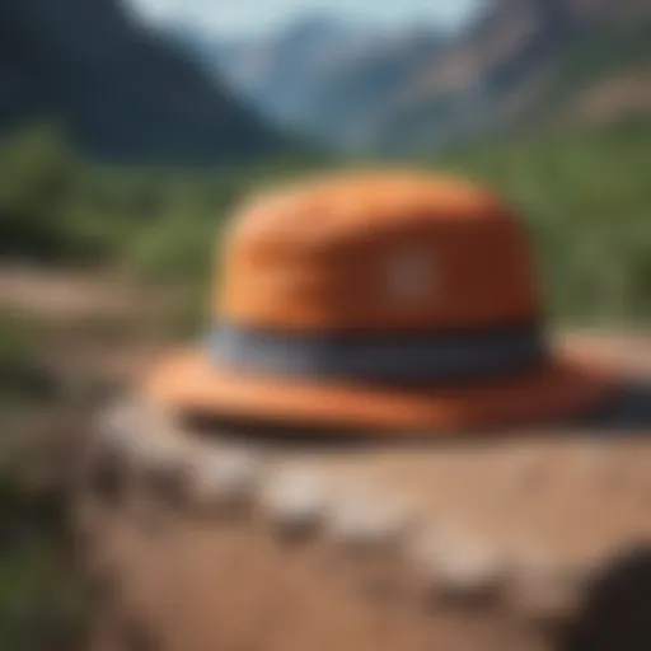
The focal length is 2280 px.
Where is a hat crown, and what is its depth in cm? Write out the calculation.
Location: (375, 257)
Endpoints: (223, 260), (528, 254)
Apparent size = sqrt((528 - 223)^2 + (260 - 254)^2) = 305 px
Actual size: about 19.4 cm
Distance = focal length * actual size / apparent size = 2280 * 19.4 / 305 = 145.0 cm
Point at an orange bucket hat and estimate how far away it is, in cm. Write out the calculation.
Location: (376, 315)
Endpoints: (171, 354), (609, 380)
Apparent size = sqrt((609 - 171)^2 + (380 - 354)^2) = 439 px
Actual size: about 27.8 cm
Distance = focal length * actual size / apparent size = 2280 * 27.8 / 439 = 144.4 cm
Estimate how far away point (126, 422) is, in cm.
152.4
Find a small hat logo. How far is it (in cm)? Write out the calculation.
Location: (410, 277)
Endpoints: (403, 304), (417, 251)
Apparent size = sqrt((417 - 403)^2 + (304 - 251)^2) = 55 px
Actual size: about 3.5 cm
Distance = focal length * actual size / apparent size = 2280 * 3.5 / 55 = 145.1 cm
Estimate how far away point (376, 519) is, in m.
1.281
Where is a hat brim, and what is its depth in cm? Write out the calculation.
Location: (375, 402)
Endpoints: (146, 394), (604, 398)
Apparent size = sqrt((604 - 146)^2 + (398 - 394)^2) = 458 px
Actual size: about 28.7 cm
Distance = focal length * actual size / apparent size = 2280 * 28.7 / 458 = 142.9 cm
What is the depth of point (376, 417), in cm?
140.1
